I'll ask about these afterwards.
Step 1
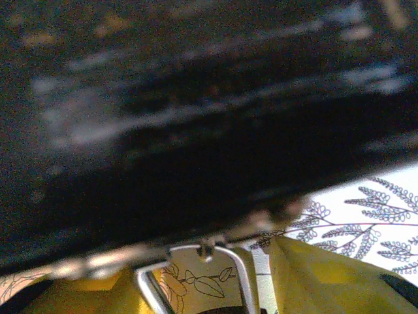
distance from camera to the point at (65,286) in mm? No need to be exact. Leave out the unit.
62

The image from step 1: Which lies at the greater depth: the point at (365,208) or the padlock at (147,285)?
point at (365,208)

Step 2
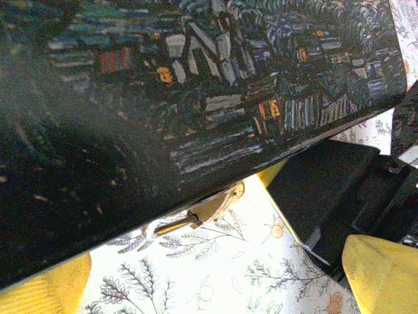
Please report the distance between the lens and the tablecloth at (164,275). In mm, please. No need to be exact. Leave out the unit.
136

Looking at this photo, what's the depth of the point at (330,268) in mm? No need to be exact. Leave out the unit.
123

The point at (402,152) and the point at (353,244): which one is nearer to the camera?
point at (353,244)

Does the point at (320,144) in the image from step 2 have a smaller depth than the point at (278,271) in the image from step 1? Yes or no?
no

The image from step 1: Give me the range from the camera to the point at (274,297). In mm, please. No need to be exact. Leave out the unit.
94

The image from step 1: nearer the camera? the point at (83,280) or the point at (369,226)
point at (83,280)

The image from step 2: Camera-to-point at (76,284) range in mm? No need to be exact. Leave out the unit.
86

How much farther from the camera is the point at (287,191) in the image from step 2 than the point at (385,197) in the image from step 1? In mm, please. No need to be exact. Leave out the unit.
30

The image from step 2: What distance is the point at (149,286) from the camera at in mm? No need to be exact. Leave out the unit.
132

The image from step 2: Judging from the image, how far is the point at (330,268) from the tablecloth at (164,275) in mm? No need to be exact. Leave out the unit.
85

